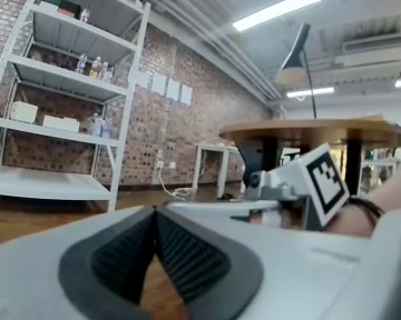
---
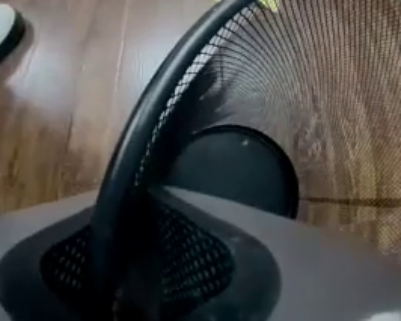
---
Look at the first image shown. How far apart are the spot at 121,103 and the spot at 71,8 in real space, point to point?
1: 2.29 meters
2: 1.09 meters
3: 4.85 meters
2

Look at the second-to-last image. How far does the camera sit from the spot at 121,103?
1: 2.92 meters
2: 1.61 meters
2

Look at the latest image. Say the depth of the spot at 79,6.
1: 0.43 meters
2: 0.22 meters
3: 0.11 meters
2

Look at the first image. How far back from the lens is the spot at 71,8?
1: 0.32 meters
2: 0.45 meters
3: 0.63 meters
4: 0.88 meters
3

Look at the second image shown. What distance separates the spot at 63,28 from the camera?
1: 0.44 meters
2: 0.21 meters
2

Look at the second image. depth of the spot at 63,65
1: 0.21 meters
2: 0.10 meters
1

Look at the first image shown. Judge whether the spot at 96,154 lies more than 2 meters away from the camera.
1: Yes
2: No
2

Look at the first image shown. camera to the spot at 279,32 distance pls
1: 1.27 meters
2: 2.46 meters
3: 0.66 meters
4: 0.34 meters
2

